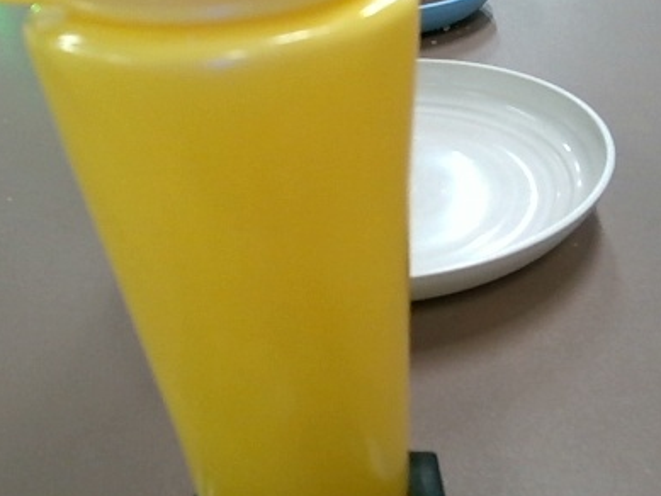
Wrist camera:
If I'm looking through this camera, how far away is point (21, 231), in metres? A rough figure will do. 0.30 metres.
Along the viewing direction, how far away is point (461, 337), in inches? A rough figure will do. 9 inches.
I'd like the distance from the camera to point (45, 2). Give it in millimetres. 72 millimetres.
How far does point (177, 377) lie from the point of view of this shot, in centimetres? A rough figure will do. 9 centimetres.
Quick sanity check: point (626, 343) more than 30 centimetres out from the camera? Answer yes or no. No.
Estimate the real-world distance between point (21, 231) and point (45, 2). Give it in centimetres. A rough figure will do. 26 centimetres.
